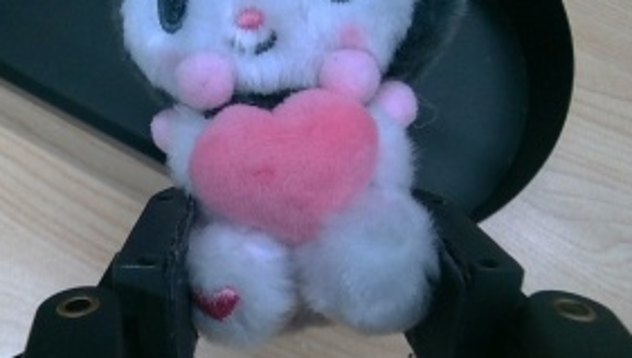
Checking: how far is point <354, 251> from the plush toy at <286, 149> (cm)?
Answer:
1.8
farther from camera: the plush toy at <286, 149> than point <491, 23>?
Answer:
no
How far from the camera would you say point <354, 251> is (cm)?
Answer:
7.4
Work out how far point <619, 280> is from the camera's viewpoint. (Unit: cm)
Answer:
21.2
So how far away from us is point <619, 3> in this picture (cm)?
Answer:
24.5
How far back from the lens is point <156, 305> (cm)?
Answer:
7.0
